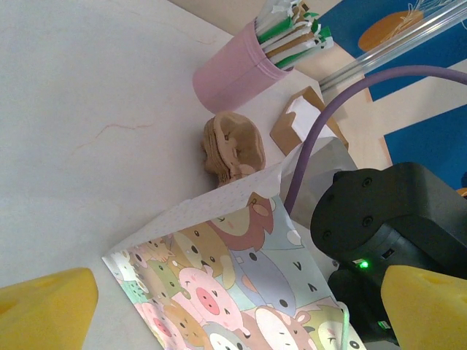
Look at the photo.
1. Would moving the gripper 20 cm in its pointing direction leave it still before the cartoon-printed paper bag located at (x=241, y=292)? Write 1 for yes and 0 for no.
0
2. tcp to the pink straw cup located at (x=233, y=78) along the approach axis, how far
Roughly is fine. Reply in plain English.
For the fingertips to be even with the pink straw cup located at (x=233, y=78), the arm must advance 42 cm.
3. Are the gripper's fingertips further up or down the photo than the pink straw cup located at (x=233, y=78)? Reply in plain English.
In the photo, the gripper's fingertips appear further down.
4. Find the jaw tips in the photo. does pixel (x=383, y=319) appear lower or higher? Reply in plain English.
In the photo, pixel (x=383, y=319) appears lower than the jaw tips.
